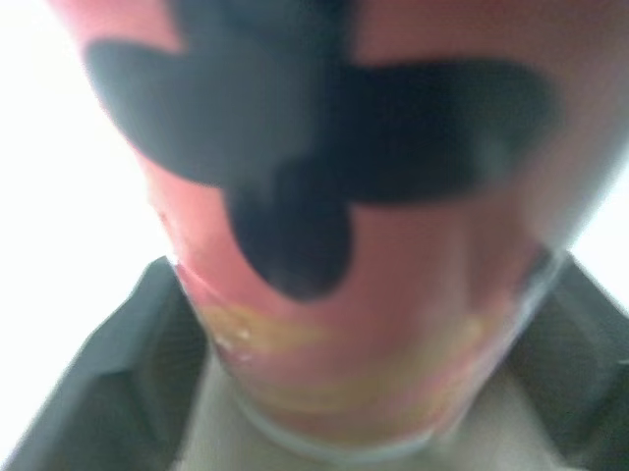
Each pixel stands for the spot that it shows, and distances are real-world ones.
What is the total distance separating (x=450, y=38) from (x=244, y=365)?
0.171ft

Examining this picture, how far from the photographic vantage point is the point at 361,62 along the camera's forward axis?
3.3 cm

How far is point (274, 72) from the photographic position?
0.114 feet

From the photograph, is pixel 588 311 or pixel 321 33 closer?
pixel 321 33

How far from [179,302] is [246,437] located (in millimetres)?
31

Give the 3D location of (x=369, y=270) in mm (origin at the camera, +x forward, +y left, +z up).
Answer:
(46, -6, -4)

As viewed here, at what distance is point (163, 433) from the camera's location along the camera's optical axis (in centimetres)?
6.3

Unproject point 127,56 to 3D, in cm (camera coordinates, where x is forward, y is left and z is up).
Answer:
(3.7, 1.8, 1.7)

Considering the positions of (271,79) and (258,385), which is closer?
(271,79)

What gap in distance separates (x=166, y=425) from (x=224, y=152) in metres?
0.048

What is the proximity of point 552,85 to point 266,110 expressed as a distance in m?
0.027

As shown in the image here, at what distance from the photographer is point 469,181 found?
4.0 cm

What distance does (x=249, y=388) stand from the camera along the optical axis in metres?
0.065

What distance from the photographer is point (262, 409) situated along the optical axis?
0.222 ft

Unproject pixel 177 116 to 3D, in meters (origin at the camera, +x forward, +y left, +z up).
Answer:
(0.039, 0.014, 0.012)

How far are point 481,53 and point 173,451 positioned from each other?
0.072m

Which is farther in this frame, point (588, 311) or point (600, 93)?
point (588, 311)

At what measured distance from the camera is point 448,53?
0.107 feet

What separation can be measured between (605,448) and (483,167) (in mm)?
52

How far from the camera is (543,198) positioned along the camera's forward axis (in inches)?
1.82

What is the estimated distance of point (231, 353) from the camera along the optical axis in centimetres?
6.1
